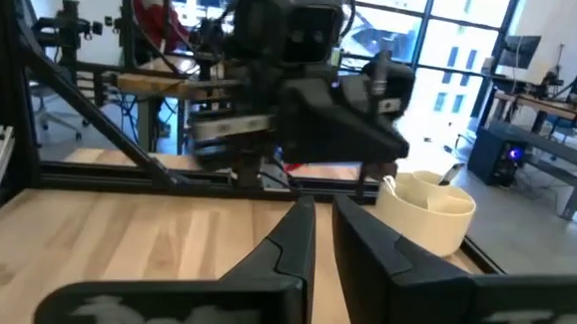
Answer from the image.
How far does point column 192, row 6 lie from the point of view of this shot?
Answer:
roughly 3352 millimetres
At what distance from the camera does point column 537, row 232 appear?
Answer:
roughly 2343 millimetres
Estimate depth: point column 26, row 81.
Answer:
roughly 491 millimetres
How far from the camera would you say point column 328, row 103 is?
Answer:
roughly 197 millimetres
